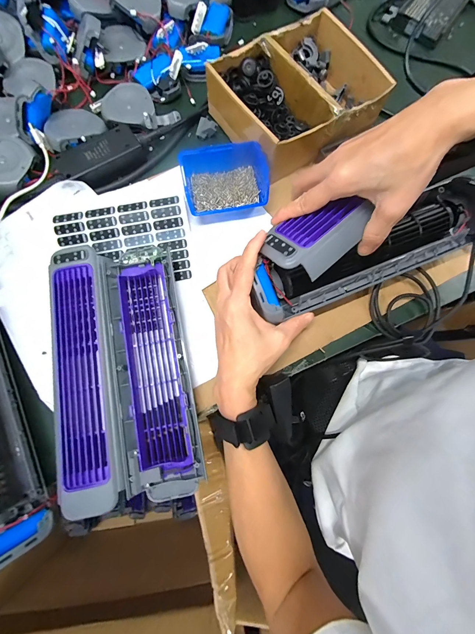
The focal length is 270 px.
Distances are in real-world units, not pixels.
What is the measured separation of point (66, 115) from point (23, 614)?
0.889 metres

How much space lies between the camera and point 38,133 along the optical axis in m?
0.366

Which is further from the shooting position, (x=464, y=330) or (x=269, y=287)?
(x=464, y=330)

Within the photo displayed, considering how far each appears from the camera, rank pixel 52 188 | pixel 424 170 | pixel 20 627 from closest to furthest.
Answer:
pixel 424 170
pixel 52 188
pixel 20 627

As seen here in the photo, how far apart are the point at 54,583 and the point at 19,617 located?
8.7cm

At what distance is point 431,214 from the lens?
0.330m

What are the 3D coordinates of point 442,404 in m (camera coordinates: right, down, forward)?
(0.159, 0.068, 0.212)

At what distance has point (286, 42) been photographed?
407mm

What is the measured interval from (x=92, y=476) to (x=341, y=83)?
636mm

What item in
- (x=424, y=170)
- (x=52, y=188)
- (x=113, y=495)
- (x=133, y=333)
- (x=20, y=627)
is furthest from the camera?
(x=20, y=627)

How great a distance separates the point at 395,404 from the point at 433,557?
0.127 meters

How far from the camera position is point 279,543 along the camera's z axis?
250 millimetres

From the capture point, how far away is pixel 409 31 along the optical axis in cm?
48.3

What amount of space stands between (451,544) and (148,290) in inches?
13.52

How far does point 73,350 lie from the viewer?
314mm

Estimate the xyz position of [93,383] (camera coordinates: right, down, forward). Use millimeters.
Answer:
(-162, 75, 307)

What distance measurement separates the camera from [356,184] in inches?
9.45

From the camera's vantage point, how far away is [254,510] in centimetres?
25.9

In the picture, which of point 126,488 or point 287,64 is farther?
point 287,64

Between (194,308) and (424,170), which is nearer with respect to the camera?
(424,170)

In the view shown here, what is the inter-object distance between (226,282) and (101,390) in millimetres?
185

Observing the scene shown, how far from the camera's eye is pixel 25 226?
0.374 metres

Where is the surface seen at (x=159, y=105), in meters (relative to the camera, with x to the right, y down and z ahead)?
(-0.124, -0.337, 0.435)
